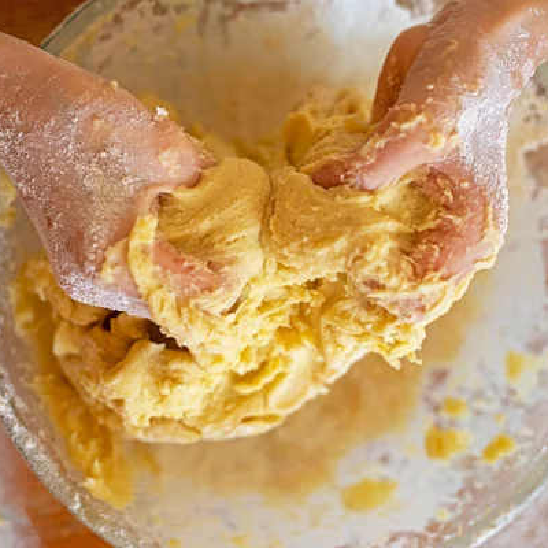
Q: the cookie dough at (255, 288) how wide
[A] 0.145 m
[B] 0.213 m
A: A
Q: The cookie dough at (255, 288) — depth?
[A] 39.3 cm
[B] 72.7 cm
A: A
